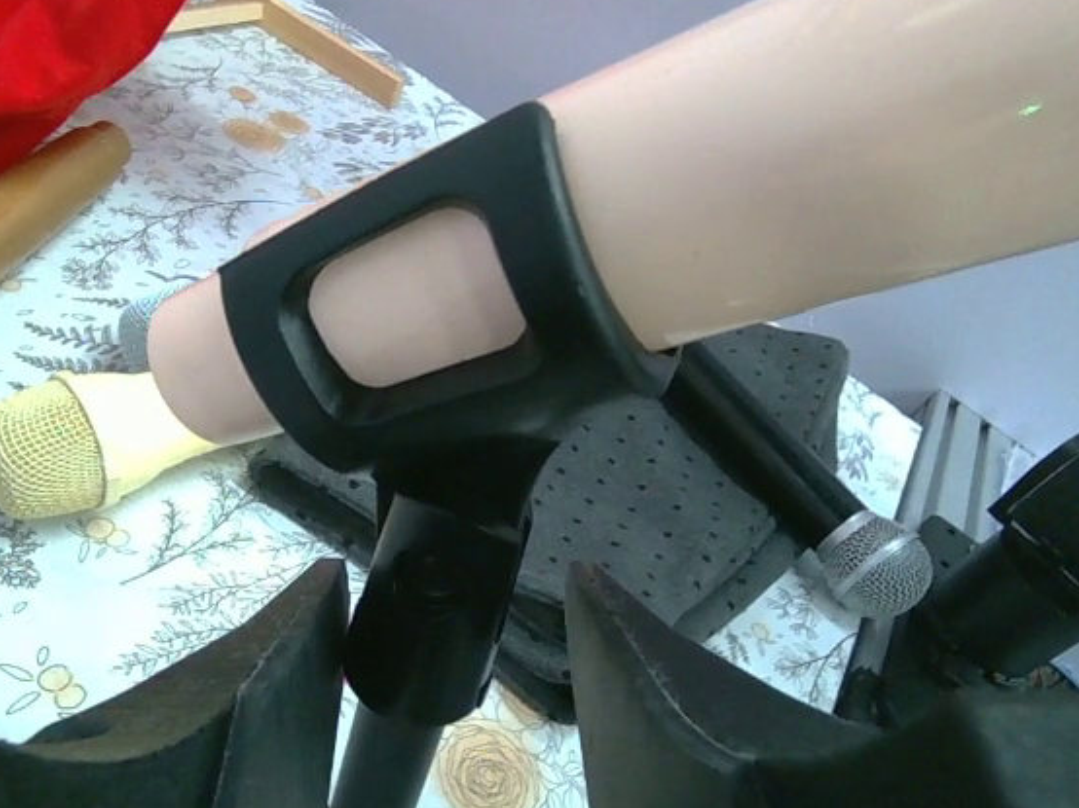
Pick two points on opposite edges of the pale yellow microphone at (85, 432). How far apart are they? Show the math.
True size ≈ 4.7 cm
Edges: (59, 373), (117, 501)
Size in pixels = √((117 - 59)² + (501 - 373)²) = 141 px
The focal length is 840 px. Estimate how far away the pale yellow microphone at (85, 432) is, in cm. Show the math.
Depth = focal length · true size / size in pixels = 840 · 4.7 / 141 = 28.0 cm
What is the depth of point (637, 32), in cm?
69.2
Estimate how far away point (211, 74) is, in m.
0.578
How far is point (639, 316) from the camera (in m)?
0.090
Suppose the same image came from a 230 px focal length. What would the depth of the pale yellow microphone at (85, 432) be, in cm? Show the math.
Depth = focal length · true size / size in pixels = 230 · 4.7 / 141 = 7.7 cm
